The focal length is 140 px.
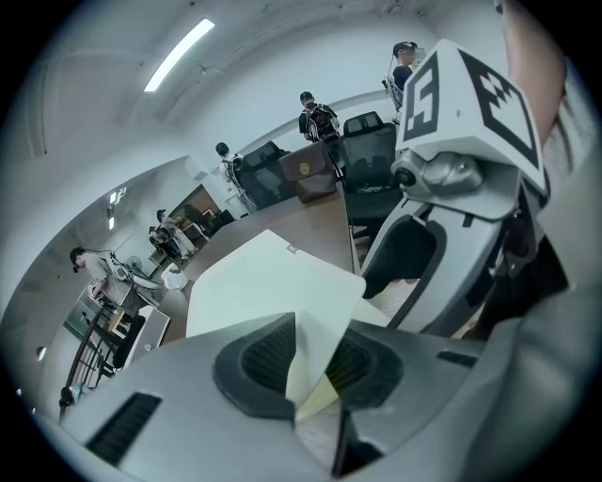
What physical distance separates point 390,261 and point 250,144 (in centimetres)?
319.0

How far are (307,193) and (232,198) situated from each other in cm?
289.9

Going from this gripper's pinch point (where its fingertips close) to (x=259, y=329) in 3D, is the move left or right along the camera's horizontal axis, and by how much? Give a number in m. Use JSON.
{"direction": "left", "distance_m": 0.033}

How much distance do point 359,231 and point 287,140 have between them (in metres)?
2.323

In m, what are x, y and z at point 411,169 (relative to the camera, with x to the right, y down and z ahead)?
(0.074, -0.049, 0.076)

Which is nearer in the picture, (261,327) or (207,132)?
(261,327)

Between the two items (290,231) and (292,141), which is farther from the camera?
(292,141)

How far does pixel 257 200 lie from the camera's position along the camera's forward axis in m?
1.173

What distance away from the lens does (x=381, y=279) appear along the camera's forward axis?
0.128 metres

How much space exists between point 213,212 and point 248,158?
3.081 metres

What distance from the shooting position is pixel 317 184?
1.598 ft

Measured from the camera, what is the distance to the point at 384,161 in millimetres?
956

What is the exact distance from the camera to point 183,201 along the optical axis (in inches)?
125.72

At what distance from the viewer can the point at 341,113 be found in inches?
76.58

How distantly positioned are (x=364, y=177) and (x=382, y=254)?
119.9cm

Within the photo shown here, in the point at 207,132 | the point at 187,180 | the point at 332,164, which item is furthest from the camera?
the point at 187,180

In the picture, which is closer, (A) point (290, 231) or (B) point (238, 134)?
(A) point (290, 231)

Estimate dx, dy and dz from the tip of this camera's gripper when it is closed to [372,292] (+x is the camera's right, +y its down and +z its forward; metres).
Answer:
(0.063, -0.002, 0.022)

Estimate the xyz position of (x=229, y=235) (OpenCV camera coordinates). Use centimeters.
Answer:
(-36.4, -2.9, 65.3)

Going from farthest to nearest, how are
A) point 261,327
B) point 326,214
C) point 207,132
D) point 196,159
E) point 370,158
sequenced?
point 196,159
point 207,132
point 370,158
point 326,214
point 261,327

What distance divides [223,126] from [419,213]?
345.1 cm

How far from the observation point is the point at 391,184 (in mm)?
974

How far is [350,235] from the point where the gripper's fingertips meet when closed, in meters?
0.211

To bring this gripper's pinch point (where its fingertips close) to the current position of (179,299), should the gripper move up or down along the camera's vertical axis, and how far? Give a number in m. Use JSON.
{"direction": "down", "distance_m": 0.159}

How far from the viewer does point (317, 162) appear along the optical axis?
44.5cm

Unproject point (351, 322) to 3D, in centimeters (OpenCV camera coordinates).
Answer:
(3.2, 5.3, 8.3)

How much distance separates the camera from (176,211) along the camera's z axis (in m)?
3.338
